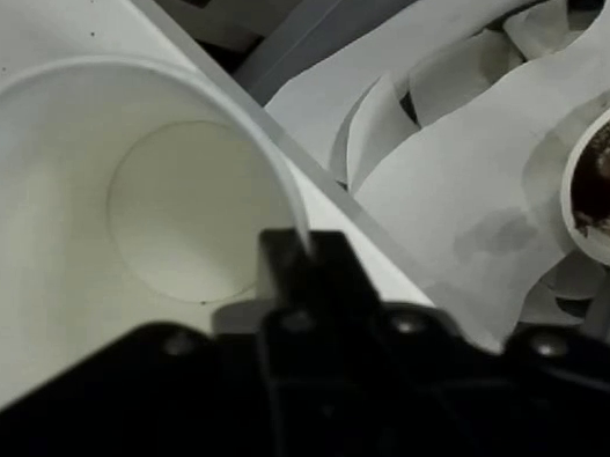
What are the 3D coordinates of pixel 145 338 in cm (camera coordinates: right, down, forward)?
(-2.3, 1.6, 11.9)

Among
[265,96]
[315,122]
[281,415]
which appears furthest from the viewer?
[315,122]

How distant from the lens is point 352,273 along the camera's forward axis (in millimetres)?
151

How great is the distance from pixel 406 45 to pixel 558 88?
0.123m

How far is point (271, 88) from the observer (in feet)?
2.098

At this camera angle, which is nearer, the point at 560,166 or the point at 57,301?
the point at 57,301

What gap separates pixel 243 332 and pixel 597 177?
70.7 centimetres

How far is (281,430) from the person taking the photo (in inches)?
3.81

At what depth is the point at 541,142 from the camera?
0.753m

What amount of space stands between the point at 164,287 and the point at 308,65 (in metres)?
0.411

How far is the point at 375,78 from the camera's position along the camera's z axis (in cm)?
74.6

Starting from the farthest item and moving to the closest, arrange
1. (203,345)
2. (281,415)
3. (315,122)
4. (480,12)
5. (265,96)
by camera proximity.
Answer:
(480,12), (315,122), (265,96), (203,345), (281,415)

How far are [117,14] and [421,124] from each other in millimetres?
524

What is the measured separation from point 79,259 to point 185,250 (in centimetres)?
3.3

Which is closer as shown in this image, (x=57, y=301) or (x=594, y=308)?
(x=57, y=301)

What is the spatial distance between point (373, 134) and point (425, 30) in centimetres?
9.7

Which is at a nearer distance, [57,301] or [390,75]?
[57,301]

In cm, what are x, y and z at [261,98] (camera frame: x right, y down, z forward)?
(-3.4, -9.7, 64.0)

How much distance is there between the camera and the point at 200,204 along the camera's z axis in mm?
252

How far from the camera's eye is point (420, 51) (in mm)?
763

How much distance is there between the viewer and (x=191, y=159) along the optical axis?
0.249 metres

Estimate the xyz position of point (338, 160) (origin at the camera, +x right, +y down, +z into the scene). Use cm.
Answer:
(2.6, -5.8, 73.6)

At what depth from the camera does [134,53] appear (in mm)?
313
